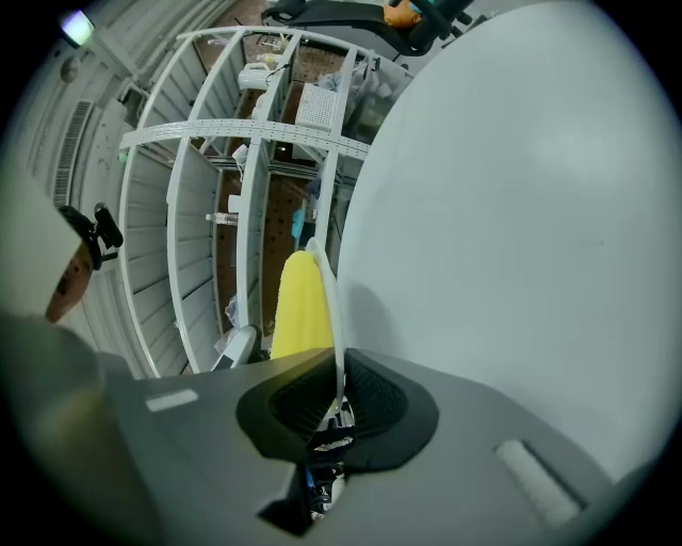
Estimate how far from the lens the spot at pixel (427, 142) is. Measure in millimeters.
106

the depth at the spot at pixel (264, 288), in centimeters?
139

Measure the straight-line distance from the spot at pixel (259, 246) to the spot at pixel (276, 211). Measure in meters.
0.34

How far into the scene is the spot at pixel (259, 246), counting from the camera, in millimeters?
1255

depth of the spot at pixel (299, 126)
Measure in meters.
0.66

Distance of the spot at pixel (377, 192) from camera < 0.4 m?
yes

